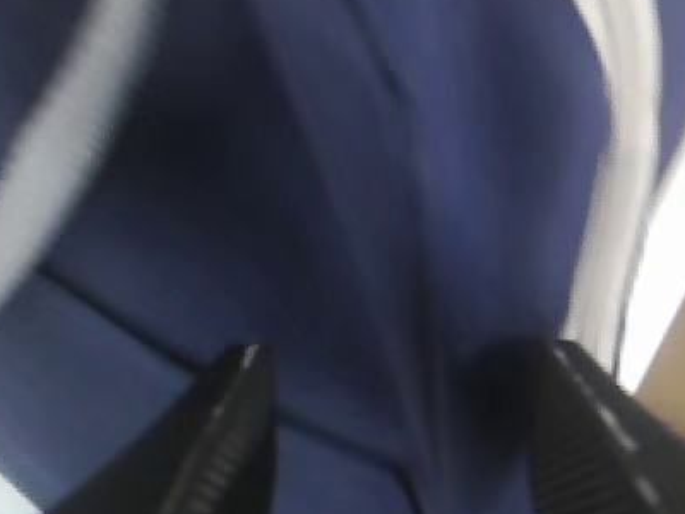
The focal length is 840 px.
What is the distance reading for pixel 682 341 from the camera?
111.4cm

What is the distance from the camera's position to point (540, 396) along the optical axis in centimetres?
11.2

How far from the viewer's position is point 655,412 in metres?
1.09

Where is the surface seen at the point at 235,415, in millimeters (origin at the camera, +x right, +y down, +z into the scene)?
(-12, 18, 98)

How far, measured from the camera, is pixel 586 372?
0.10 m

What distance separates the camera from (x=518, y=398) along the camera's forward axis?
11.7 centimetres

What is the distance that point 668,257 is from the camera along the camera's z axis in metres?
0.34

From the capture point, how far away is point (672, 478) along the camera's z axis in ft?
0.27

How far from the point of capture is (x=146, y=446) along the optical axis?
92 millimetres

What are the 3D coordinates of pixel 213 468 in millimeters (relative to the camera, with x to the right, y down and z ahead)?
(-13, 22, 90)

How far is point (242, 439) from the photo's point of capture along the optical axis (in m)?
0.10
